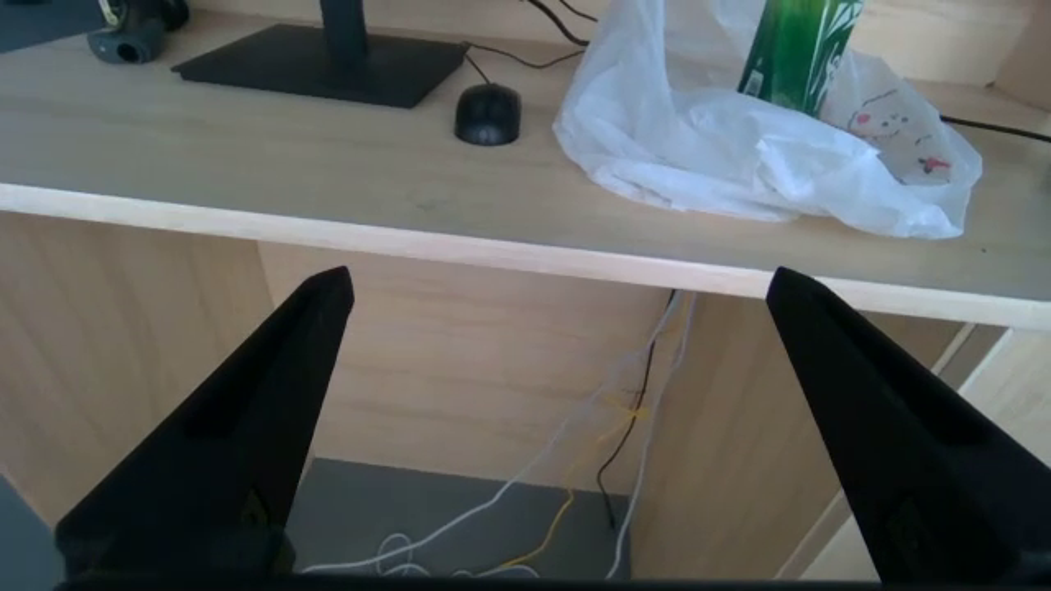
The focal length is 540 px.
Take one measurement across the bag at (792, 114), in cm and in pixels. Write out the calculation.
Real size ≈ 27.0 cm
Edge pixels: (570, 87), (961, 135)
Apparent size = √((961 - 570)² + (135 - 87)²) = 394 px
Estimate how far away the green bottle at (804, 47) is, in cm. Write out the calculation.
Real size ≈ 6.0 cm
Edge pixels: (755, 31), (839, 59)
Apparent size = √((839 - 755)² + (59 - 31)²) = 89 px
Depth = focal length · real size / apparent size = 540 · 6.0 / 89 = 36.4 cm
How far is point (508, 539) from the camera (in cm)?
108.2
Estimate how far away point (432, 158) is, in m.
0.379
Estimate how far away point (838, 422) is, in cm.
10.1
